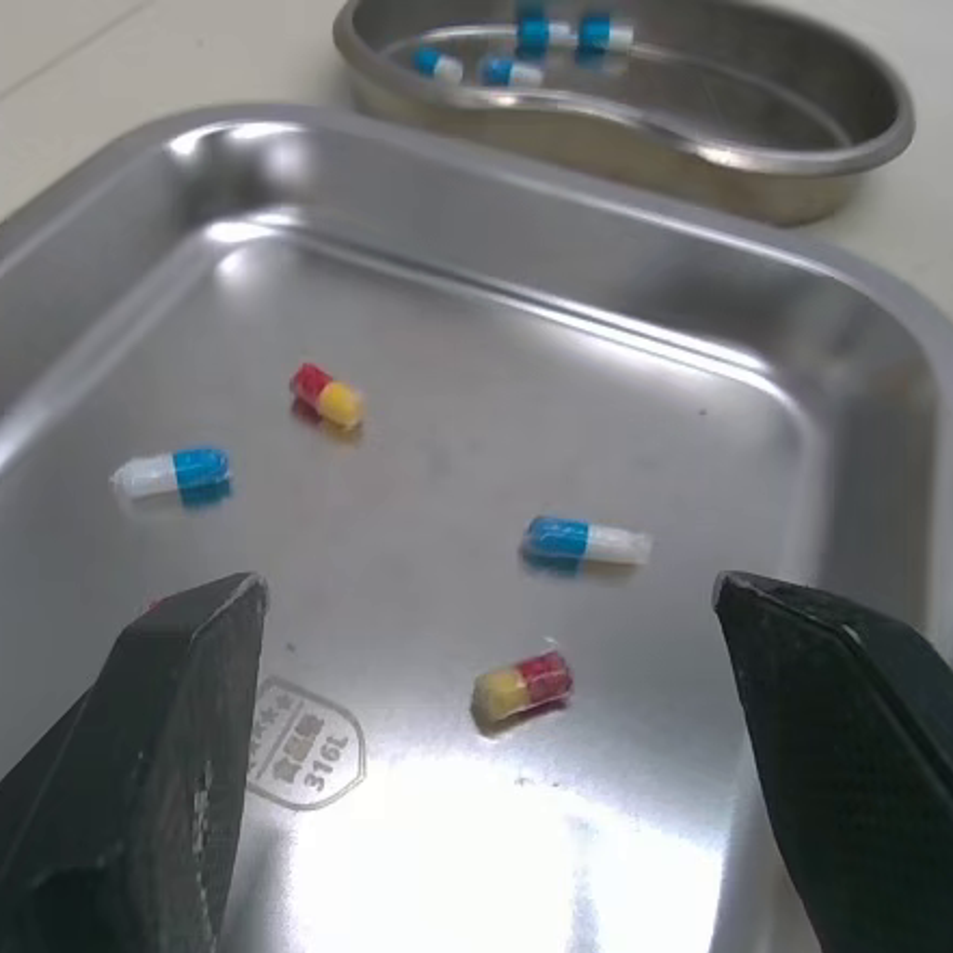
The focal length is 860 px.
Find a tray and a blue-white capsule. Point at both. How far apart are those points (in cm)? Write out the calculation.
Tray: pixel (575, 344), depth ≈ 20.9 cm
Blue-white capsule: pixel (552, 539), depth ≈ 16.5 cm
Gap in the image plane ≈ 4.9 cm
Depth gap = 20.9 - 16.5 = 4.4 cm
Straight-line distance = sqrt(gap in the image plane^2 + depth gap^2) = sqrt(4.9^2 + 4.4^2) = 6.6 cm
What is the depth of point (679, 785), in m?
0.14
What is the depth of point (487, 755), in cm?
14.1
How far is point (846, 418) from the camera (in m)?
0.19
